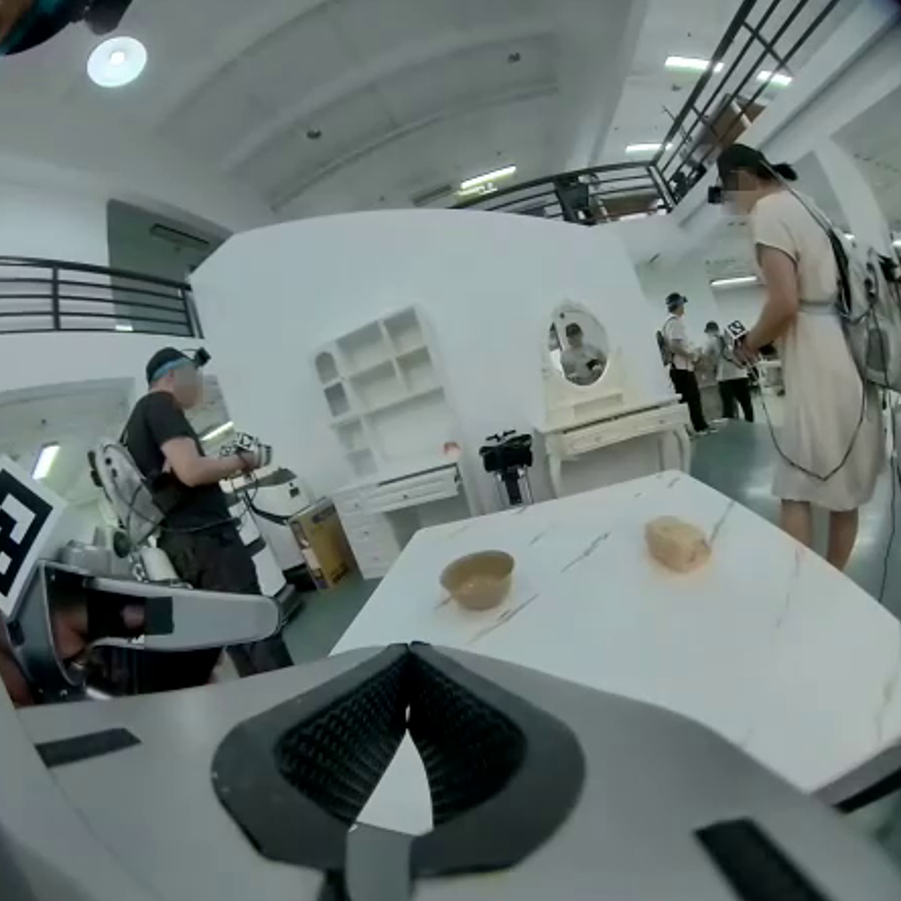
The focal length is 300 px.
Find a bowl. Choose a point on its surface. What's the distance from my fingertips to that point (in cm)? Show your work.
Where the fingertips would meet: pixel (392, 635), depth ≈ 10.7 cm
Bowl: pixel (479, 579), depth ≈ 48.3 cm
Ahead = object depth − fingertip depth = 48.3 − 10.7 = 37.6 cm
Right of the fingertips ≈ 12.0 cm
Down from the fingertips ≈ 9.1 cm
Straight-line distance = √(ahead² + right² + down²) = √(37.6² + 12.0² + 9.1²) = 40.5 cm
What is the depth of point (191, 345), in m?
2.62
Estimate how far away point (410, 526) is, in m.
2.52
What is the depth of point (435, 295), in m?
2.13
